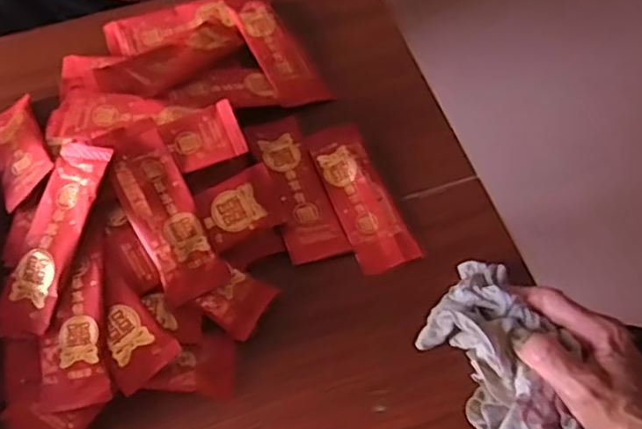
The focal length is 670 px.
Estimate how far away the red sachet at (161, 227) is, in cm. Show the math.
Endpoints: (124, 134), (204, 295)
Physical span ≈ 13.0 cm
Span in pixels = √((204 − 124)² + (295 − 134)²) = 180 px
Distance from the camera = focal length × physical span ÷ span in pixels = 670 × 13.0 ÷ 180 = 48.4 cm
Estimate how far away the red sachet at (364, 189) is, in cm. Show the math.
Endpoints: (321, 130), (395, 268)
Physical span ≈ 12.7 cm
Span in pixels = √((395 − 321)² + (268 − 130)²) = 157 px
Distance from the camera = focal length × physical span ÷ span in pixels = 670 × 12.7 ÷ 157 = 54.2 cm
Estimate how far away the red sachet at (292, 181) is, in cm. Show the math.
Endpoints: (270, 121), (323, 260)
Physical span ≈ 12.0 cm
Span in pixels = √((323 − 270)² + (260 − 121)²) = 149 px
Distance from the camera = focal length × physical span ÷ span in pixels = 670 × 12.0 ÷ 149 = 54.0 cm
